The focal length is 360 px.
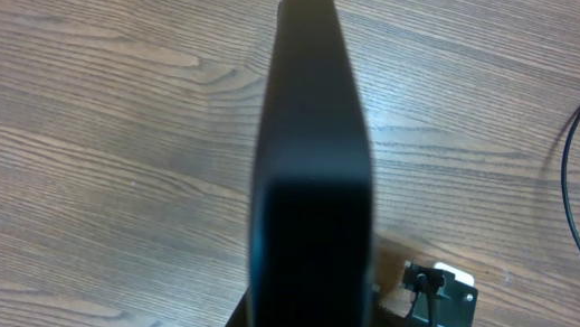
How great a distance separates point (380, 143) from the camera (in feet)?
1.290

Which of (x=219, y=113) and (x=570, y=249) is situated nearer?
(x=219, y=113)

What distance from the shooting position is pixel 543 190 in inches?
16.01

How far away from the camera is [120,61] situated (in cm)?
37.2

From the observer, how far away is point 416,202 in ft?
1.309

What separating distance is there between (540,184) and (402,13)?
0.241m

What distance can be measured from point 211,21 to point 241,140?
12.7 centimetres

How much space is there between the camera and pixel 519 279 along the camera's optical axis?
0.411 metres

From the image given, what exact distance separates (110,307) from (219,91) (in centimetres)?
26.1

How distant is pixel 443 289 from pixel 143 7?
0.387 metres

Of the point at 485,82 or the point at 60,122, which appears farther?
the point at 485,82

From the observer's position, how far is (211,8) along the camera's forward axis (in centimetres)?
37.5

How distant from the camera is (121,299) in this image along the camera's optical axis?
0.386 metres

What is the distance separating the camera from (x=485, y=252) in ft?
1.335

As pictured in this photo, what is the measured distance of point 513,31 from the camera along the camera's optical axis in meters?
0.395

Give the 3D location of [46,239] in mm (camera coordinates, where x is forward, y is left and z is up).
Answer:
(378, 260, -81)

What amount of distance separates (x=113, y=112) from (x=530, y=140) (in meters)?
0.450

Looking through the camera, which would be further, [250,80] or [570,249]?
[570,249]

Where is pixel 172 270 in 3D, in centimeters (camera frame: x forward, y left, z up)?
(38.8, 12.7, -11.5)

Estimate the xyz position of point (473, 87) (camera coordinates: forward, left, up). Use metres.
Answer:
(0.396, -0.197, 0.082)

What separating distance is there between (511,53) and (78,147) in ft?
1.552
